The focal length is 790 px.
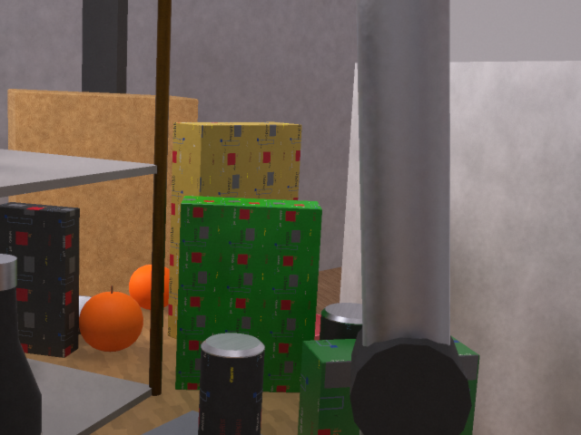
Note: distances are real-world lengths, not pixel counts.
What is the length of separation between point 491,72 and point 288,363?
0.442 metres

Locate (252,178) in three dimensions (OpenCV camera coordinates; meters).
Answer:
(-0.052, -0.054, 1.082)

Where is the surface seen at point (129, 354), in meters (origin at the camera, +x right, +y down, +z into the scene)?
(-0.204, 0.174, 0.998)

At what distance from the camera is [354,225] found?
1.329m

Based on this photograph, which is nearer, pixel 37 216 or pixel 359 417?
pixel 359 417

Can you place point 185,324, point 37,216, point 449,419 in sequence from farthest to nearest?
point 37,216 > point 185,324 > point 449,419

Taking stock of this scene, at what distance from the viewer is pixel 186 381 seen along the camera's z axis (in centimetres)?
89.2

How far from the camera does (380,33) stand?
503 millimetres

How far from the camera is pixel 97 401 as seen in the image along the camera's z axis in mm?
831

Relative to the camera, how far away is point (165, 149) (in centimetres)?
83.1

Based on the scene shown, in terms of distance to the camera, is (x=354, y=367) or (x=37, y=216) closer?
(x=354, y=367)

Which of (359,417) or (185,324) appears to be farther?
(185,324)

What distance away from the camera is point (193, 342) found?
0.885m

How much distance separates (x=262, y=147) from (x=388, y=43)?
0.595m

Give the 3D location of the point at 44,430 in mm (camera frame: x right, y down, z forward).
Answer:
(-236, 205, 757)

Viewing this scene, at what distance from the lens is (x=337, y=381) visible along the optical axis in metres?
0.708

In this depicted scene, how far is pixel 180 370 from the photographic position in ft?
2.919

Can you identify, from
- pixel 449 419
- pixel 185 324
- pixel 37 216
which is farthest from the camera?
pixel 37 216

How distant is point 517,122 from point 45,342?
2.087 ft

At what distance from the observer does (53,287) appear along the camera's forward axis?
962mm

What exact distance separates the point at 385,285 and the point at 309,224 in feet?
1.134

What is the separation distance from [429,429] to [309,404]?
9.00 inches

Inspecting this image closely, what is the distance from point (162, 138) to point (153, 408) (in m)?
0.288
